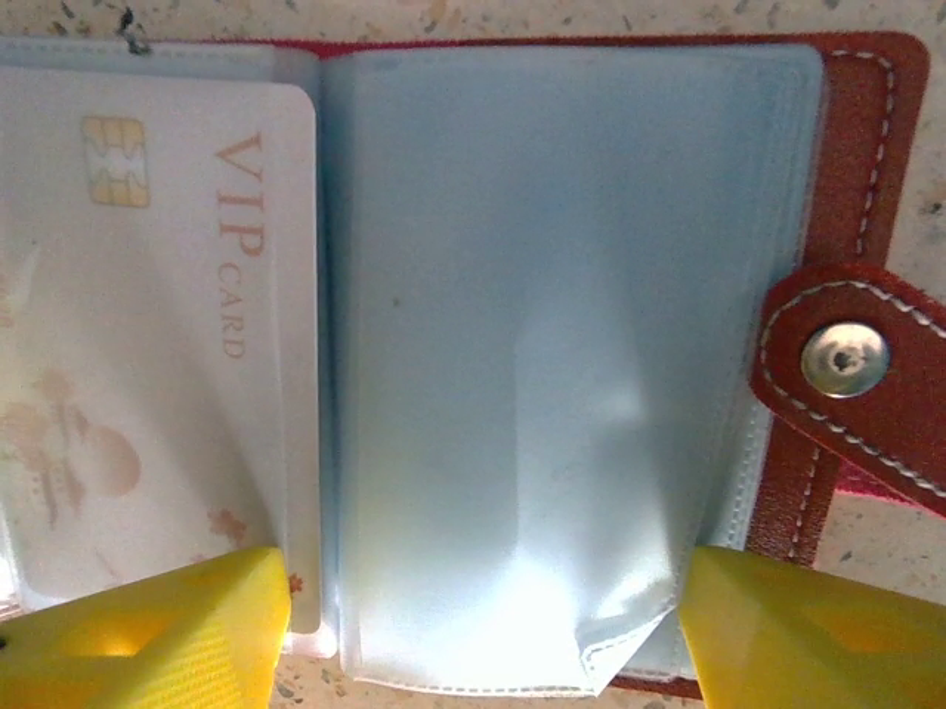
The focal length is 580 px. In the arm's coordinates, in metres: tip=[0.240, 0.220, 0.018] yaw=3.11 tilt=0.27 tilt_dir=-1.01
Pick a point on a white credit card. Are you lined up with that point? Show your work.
White credit card: at (158, 427)
Spot straight below the gripper: (483, 575)
Offset right in the image ≈ -0.048 m
Offset up in the image ≈ 0.026 m
Image right, in the arm's axes = (cos(yaw), sin(yaw)) = (cos(3.11), sin(3.11)) = (-1.000, 0.032)
Image up, in the arm's axes = (-sin(yaw), cos(yaw)) = (-0.032, -1.000)
Move = offset right × image right + offset up × image up = -0.048 × (-1.000, 0.032) + 0.026 × (-0.032, -1.000) = (0.047, -0.028) m
Target = tip + move = (0.240, 0.220) + (0.047, -0.028) = (0.287, 0.192) m
Length of the move = √(0.047² + (-0.028)²) = 0.055 m
Lined up (within 0.02 m)? 0.055 ≥ 0.02, so no
